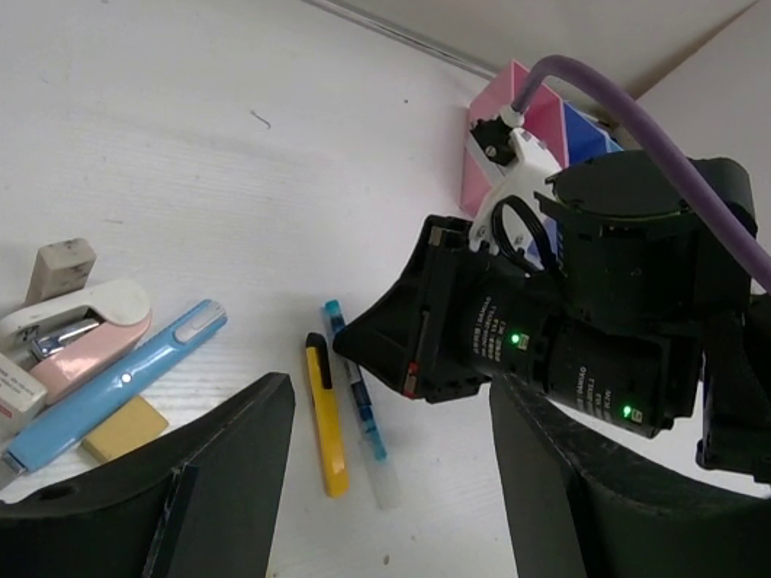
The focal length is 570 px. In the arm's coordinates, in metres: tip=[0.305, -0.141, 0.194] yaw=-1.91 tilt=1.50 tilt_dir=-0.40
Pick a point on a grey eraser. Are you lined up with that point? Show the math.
Grey eraser: pixel (64, 263)
Spot straight below the gripper: (180, 529)
Error right in the image ≈ -0.085 m
Error up in the image ≈ 0.089 m
Image right, in the arm's axes = (cos(yaw), sin(yaw)) = (cos(-1.91), sin(-1.91)) = (-0.333, -0.943)
Image up, in the arm's axes = (-sin(yaw), cos(yaw)) = (0.943, -0.333)
Move = error right × image right + error up × image up = -0.085 × (-0.333, -0.943) + 0.089 × (0.943, -0.333) = (0.112, 0.051) m
New position = tip + move = (0.305, -0.141) + (0.112, 0.051) = (0.417, -0.090) m
Distance to move = √(0.112² + 0.051²) = 0.123 m
Lined up (within 0.02 m)? 0.123 ≥ 0.02, so no
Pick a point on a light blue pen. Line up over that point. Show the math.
Light blue pen: pixel (61, 429)
Spot straight below the gripper: (180, 529)
Error right in the image ≈ -0.064 m
Error up in the image ≈ 0.034 m
Image right, in the arm's axes = (cos(yaw), sin(yaw)) = (cos(-1.91), sin(-1.91)) = (-0.333, -0.943)
Image up, in the arm's axes = (-sin(yaw), cos(yaw)) = (0.943, -0.333)
Move = error right × image right + error up × image up = -0.064 × (-0.333, -0.943) + 0.034 × (0.943, -0.333) = (0.053, 0.049) m
New position = tip + move = (0.305, -0.141) + (0.053, 0.049) = (0.358, -0.092) m
Distance to move = √(0.053² + 0.049²) = 0.072 m
Lined up before the move (within 0.02 m)? 0.072 ≥ 0.02, so no
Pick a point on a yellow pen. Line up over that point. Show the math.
Yellow pen: pixel (315, 346)
Spot straight below the gripper: (180, 529)
Error right in the image ≈ 0.057 m
Error up in the image ≈ 0.118 m
Image right, in the arm's axes = (cos(yaw), sin(yaw)) = (cos(-1.91), sin(-1.91)) = (-0.333, -0.943)
Image up, in the arm's axes = (-sin(yaw), cos(yaw)) = (0.943, -0.333)
Move = error right × image right + error up × image up = 0.057 × (-0.333, -0.943) + 0.118 × (0.943, -0.333) = (0.092, -0.093) m
New position = tip + move = (0.305, -0.141) + (0.092, -0.093) = (0.397, -0.234) m
Distance to move = √(0.092² + (-0.093)²) = 0.131 m
Lined up before the move (within 0.02 m)? 0.131 ≥ 0.02, so no
